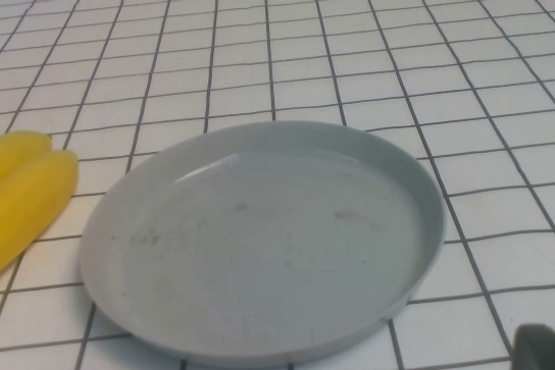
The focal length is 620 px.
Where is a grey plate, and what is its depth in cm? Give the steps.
Location: (260, 240)
Edges: (81, 244), (442, 244)
Size in pixels = 442 - 81 = 361 px
Real size ~ 18.5 cm
Depth = focal length * real size / size in pixels = 620 * 18.5 / 361 = 31.8 cm
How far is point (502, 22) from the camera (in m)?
0.544
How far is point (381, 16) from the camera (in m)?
0.570
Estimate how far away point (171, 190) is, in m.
0.379
